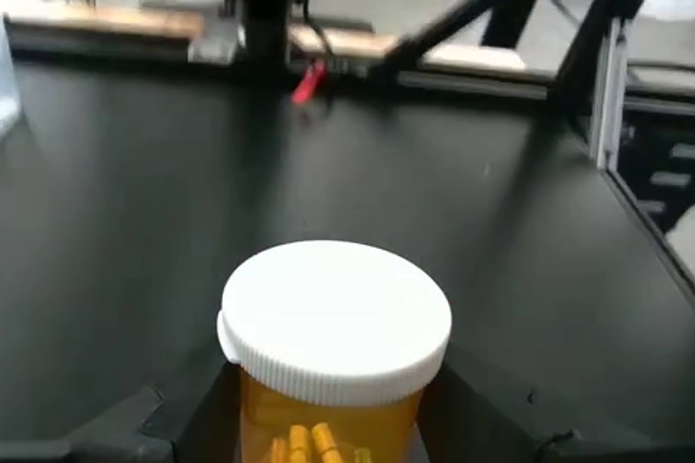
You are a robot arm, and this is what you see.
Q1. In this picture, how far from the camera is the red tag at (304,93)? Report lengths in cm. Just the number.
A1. 52.5

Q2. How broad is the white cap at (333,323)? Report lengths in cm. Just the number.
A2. 4.1

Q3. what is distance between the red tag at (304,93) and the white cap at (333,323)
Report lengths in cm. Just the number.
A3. 48.4

